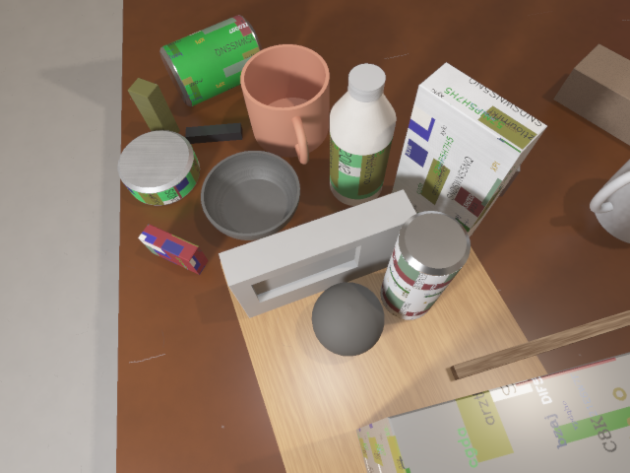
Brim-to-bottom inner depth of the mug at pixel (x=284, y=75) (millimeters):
78
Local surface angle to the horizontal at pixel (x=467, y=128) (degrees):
90
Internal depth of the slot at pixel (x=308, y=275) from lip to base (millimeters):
8
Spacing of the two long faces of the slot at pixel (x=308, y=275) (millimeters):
50
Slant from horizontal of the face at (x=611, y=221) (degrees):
87
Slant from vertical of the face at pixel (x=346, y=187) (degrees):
0
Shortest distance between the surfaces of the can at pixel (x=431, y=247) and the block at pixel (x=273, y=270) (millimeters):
8
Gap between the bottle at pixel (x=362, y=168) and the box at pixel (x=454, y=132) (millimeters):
15
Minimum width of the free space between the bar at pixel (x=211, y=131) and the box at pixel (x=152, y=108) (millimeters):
13
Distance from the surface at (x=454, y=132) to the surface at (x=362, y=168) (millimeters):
108
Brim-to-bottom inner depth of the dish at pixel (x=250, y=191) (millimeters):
31
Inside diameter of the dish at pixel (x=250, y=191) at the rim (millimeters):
99
